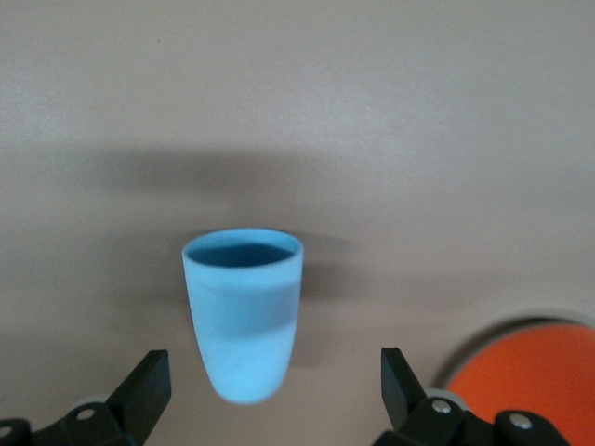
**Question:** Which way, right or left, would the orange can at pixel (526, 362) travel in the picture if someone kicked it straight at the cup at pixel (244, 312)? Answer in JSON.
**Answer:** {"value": "left"}

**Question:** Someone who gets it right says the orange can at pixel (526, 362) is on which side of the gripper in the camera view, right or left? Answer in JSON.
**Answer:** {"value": "right"}

